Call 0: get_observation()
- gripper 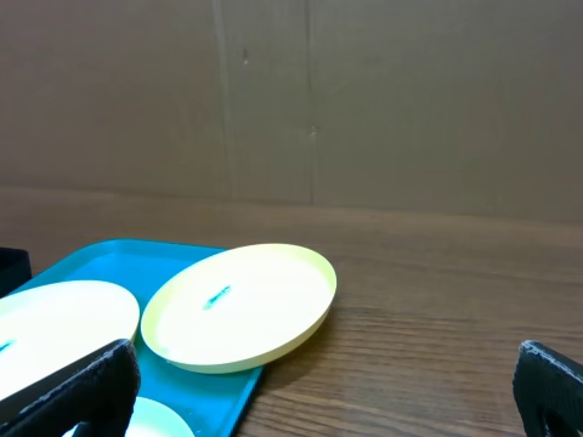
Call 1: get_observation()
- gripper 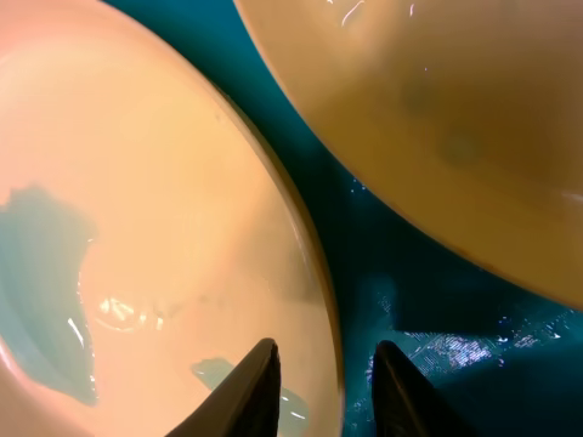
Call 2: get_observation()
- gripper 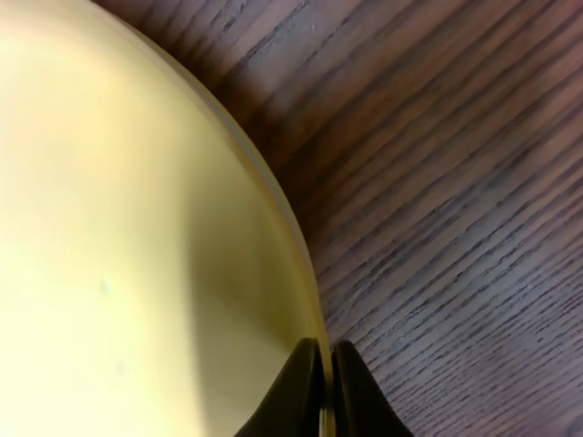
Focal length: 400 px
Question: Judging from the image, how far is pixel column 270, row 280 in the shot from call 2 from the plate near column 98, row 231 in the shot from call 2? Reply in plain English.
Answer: Pixel column 270, row 280 in the shot from call 2 and the plate near column 98, row 231 in the shot from call 2 are 5.0cm apart.

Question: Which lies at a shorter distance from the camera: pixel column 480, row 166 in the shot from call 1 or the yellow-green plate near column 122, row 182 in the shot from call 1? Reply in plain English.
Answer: Between pixel column 480, row 166 in the shot from call 1 and the yellow-green plate near column 122, row 182 in the shot from call 1, the one that comes first in depth is pixel column 480, row 166 in the shot from call 1.

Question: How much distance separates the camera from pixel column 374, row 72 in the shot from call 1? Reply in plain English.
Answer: The picture puts pixel column 374, row 72 in the shot from call 1 at a depth of 8.6cm.

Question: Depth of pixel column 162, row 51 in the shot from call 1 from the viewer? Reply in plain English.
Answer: The camera sees pixel column 162, row 51 in the shot from call 1 at a depth of 10.3cm.

